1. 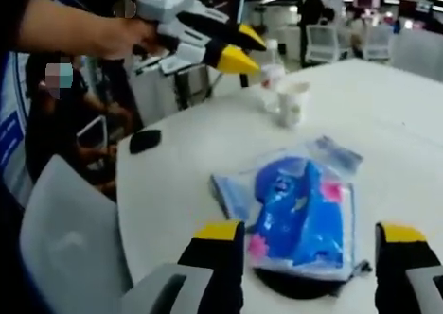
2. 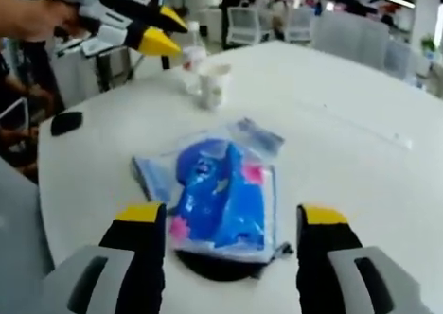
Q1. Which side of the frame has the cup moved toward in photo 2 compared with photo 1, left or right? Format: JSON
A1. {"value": "left"}

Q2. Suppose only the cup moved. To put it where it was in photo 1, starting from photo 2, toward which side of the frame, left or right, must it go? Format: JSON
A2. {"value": "right"}

